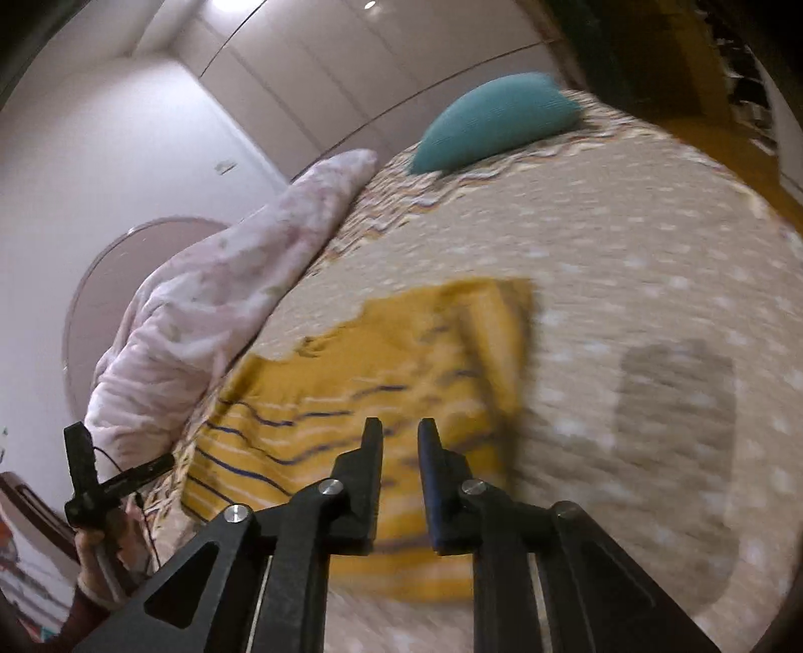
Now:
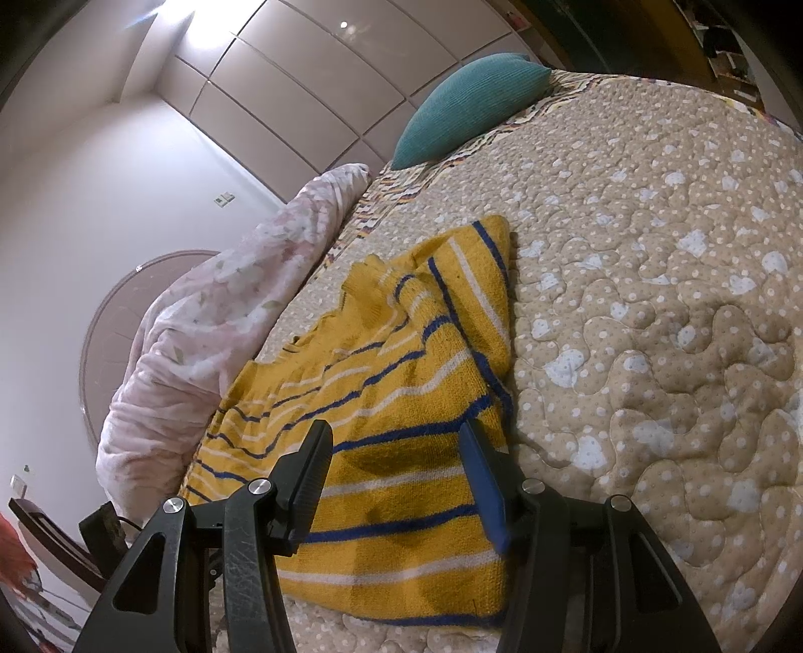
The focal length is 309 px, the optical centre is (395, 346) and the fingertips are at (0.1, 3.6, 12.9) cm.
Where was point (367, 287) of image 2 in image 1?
[393, 320]
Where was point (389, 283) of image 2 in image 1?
[417, 324]
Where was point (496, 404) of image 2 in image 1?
[499, 444]
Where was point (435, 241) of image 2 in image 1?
[463, 285]
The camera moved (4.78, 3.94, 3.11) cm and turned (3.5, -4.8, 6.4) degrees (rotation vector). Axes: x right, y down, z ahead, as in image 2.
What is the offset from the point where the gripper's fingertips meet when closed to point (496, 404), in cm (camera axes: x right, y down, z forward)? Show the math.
Same point in image 1: (499, 444)
Lens distortion: too large to triangulate
Depth by eye ≈ 11.7 cm
Right of the camera ≈ 4.0 cm
Down from the camera ≈ 2.3 cm
Offset = (right, down, depth) - fingertips = (4.0, 2.3, 11.7) - (0.1, 3.6, 12.9) = (3.9, -1.3, -1.2) cm
Between the fingers? maybe
